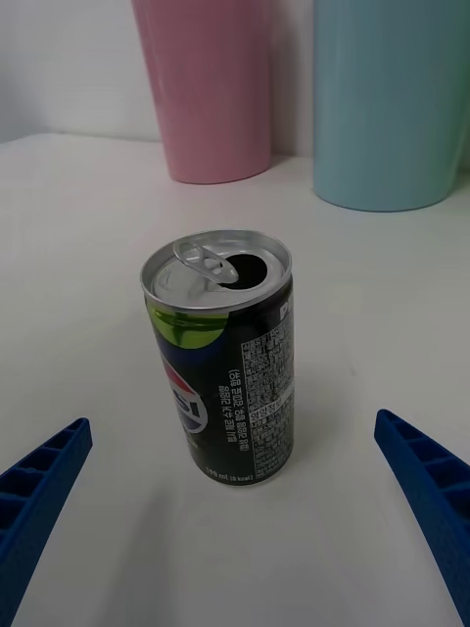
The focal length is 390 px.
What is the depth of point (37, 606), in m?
0.147
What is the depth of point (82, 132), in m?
0.821
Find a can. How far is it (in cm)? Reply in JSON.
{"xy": [219, 354], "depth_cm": 12.4}
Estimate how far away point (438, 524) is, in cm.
9.4
